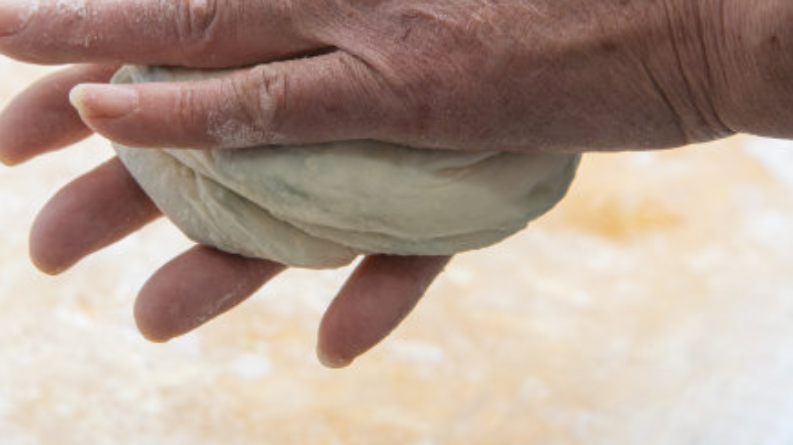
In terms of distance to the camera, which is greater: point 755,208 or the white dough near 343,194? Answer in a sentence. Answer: Point 755,208 is the more distant one.
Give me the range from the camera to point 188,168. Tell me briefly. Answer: Somewhere near 0.427 m.
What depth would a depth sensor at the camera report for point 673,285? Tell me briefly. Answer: Maybe 0.528 m.
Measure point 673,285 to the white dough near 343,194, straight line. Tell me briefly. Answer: Estimated: 0.172 m.
